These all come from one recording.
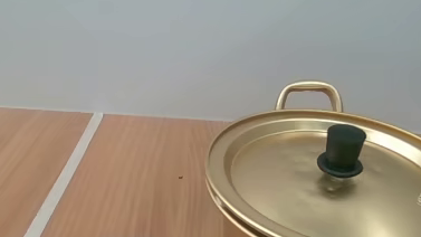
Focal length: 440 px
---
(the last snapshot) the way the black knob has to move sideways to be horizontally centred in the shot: left.
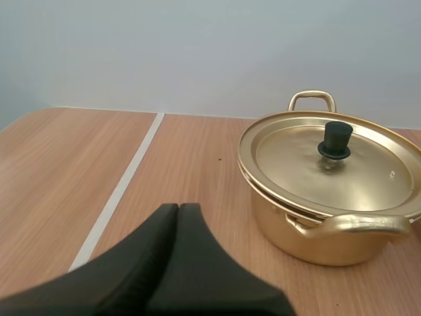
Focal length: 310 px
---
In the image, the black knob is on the right.
